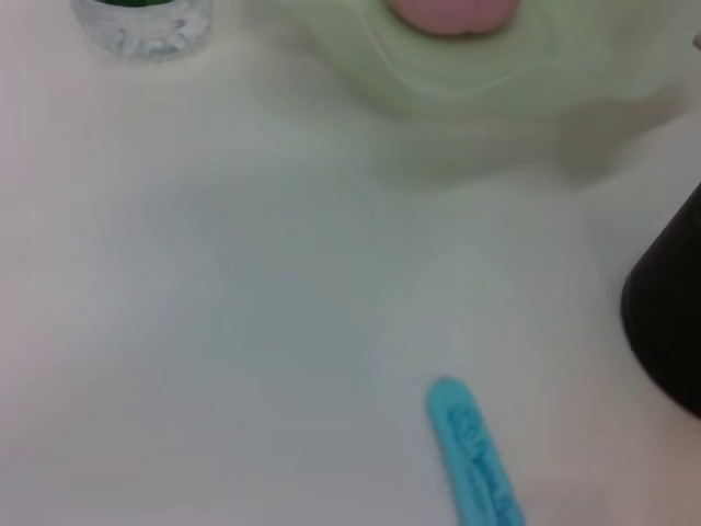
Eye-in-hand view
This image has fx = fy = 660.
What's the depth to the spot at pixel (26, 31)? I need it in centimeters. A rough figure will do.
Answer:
Approximately 29 centimeters.
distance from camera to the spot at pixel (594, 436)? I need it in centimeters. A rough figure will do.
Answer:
Looks like 21 centimeters.
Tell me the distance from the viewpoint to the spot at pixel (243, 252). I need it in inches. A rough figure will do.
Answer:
I'd estimate 9 inches.
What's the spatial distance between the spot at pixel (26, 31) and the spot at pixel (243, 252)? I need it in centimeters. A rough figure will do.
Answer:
My estimate is 15 centimeters.
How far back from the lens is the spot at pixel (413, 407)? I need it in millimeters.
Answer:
211 millimeters or so.
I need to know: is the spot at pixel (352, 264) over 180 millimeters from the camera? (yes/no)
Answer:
yes
